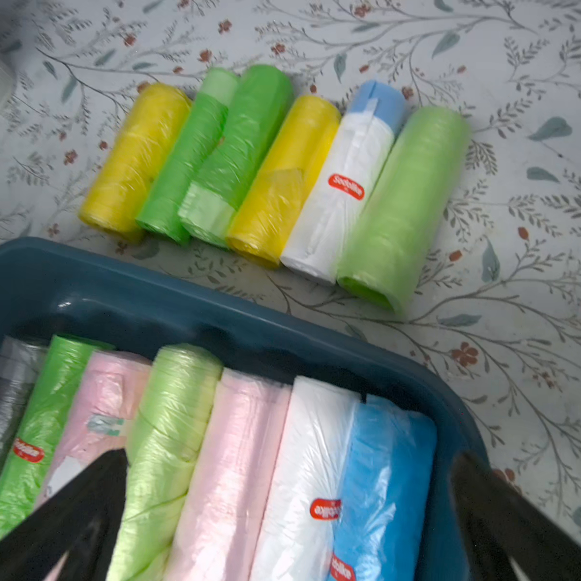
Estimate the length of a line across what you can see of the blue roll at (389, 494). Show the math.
Real size ≈ 4.5 cm
Edge pixels: (340, 486), (426, 500)
Size in pixels = √((426 - 340)² + (500 - 486)²) = 87 px
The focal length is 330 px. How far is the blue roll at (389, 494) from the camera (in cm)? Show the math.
Distance from the camera = focal length · real size / size in pixels = 330 · 4.5 / 87 = 17.1 cm
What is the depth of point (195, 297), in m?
0.195
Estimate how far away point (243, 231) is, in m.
0.240
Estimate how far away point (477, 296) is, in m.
0.235
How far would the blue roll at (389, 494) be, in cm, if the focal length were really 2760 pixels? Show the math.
Distance from the camera = focal length · real size / size in pixels = 2760 · 4.5 / 87 = 142.8 cm
